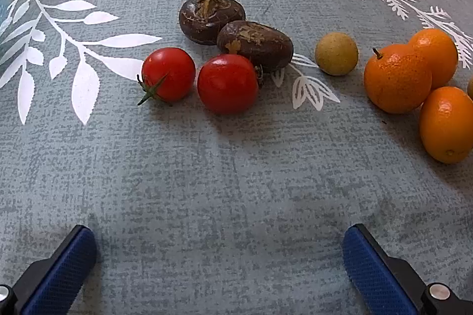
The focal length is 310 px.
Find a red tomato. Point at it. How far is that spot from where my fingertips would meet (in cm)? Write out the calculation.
Where the fingertips would meet: pixel (217, 223), depth ≈ 13.1 cm
Red tomato: pixel (227, 85), depth ≈ 13.6 cm
Ahead = object depth - fingertip depth = 13.6 - 13.1 = 0.5 cm
Right of the fingertips ≈ 0.5 cm
Down from the fingertips ≈ -6.1 cm
Distance = √(ahead² + right² + down²) = √(0.5² + 0.5² + (-6.1)²) = 6.1 cm
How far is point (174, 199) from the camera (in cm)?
12.0
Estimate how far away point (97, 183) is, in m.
0.125
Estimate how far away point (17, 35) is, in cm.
20.1
